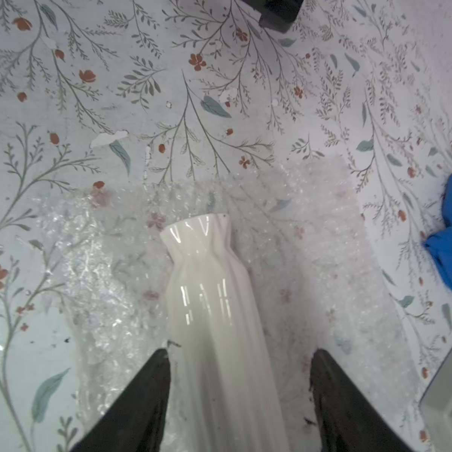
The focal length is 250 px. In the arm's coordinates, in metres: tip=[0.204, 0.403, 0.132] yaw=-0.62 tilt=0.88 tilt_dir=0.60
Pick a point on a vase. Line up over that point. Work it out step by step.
Vase: at (220, 356)
Going straight down, the gripper lands at: (199, 347)
Gap right in the image: about 0.012 m
Gap up in the image: about -0.005 m
Image right, in the arm's axes = (cos(yaw), sin(yaw)) = (cos(-0.62), sin(-0.62)) = (0.814, -0.581)
Image up, in the arm's axes = (-sin(yaw), cos(yaw)) = (0.581, 0.814)
Move = gap right * image right + gap up * image up = 0.012 * (0.814, -0.581) + (-0.005) * (0.581, 0.814) = (0.007, -0.011) m
New position = tip + move = (0.204, 0.403) + (0.007, -0.011) = (0.211, 0.392) m
Length of the move = sqrt(0.007^2 + (-0.011)^2) = 0.013 m
Lined up already (within 0.02 m)? 0.013 < 0.02, so yes
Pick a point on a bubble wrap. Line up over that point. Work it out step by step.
Bubble wrap: at (300, 245)
Going straight down, the gripper lands at: (199, 347)
Gap right in the image: about 0.111 m
Gap up in the image: about 0.082 m
Image right, in the arm's axes = (cos(yaw), sin(yaw)) = (cos(-0.62), sin(-0.62)) = (0.814, -0.581)
Image up, in the arm's axes = (-sin(yaw), cos(yaw)) = (0.581, 0.814)
Move = gap right * image right + gap up * image up = 0.111 * (0.814, -0.581) + 0.082 * (0.581, 0.814) = (0.138, 0.002) m
New position = tip + move = (0.204, 0.403) + (0.138, 0.002) = (0.342, 0.405) m
Length of the move = sqrt(0.138^2 + 0.002^2) = 0.138 m
Lined up already (within 0.02 m)? 0.138 >= 0.02, so no
